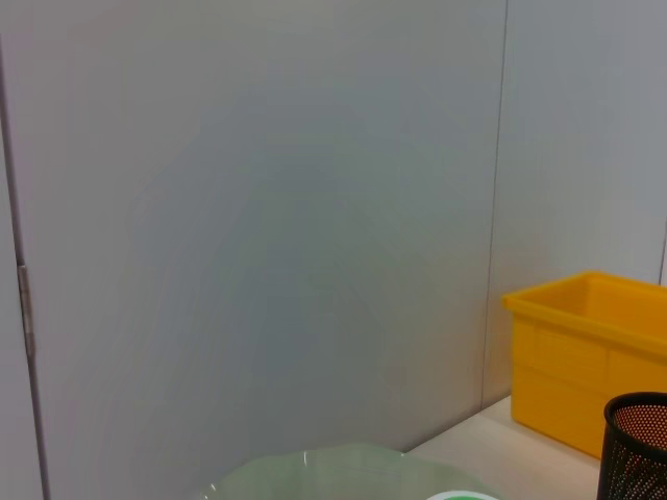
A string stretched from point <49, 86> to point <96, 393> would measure 0.16 m.
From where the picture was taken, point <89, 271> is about 0.33 m away.
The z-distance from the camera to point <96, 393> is 0.35 m.
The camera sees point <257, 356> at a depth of 0.42 m.
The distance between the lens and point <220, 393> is 0.40 m.
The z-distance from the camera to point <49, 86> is 0.30 m.
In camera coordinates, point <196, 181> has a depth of 0.36 m.
